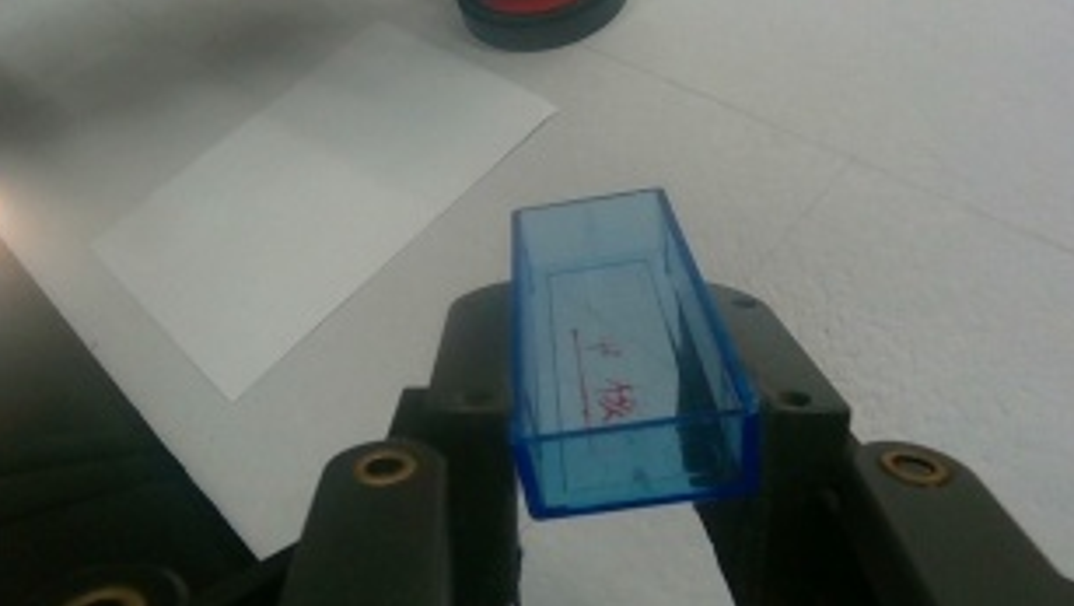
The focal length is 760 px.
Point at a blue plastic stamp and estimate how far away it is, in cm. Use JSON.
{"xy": [634, 401], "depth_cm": 8.1}
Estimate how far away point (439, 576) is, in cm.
5.8
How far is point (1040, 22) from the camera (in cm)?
25.0
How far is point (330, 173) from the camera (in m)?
0.274
